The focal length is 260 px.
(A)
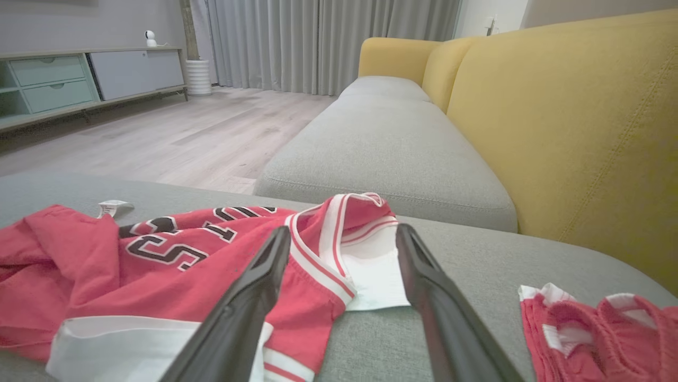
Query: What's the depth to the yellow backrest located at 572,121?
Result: 16.8 inches
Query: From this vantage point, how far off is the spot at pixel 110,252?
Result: 8.0 inches
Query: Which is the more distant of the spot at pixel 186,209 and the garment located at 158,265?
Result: The spot at pixel 186,209
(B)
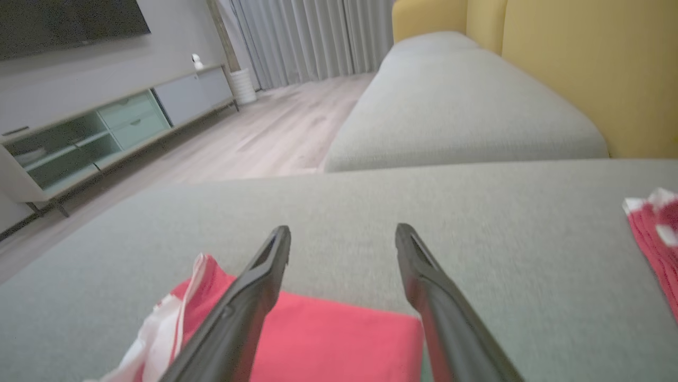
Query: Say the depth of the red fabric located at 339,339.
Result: 6.2 inches
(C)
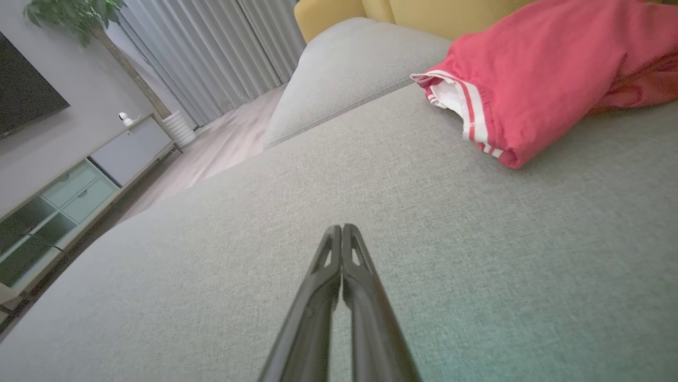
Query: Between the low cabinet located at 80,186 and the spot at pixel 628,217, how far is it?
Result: 103.2 inches
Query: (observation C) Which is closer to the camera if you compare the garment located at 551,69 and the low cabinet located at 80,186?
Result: The garment
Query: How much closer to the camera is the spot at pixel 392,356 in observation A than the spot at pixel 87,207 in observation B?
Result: 54.1 inches
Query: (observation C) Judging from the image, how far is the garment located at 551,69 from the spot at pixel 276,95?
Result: 127.8 inches
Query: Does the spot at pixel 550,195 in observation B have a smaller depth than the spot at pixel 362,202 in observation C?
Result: No
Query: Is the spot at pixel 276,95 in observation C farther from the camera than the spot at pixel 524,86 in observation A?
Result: Yes
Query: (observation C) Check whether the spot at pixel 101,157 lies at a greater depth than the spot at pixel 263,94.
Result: No
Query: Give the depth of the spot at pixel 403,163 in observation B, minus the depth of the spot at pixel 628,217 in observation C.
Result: 15.2 inches
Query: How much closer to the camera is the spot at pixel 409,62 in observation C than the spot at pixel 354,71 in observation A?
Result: 105.2 inches
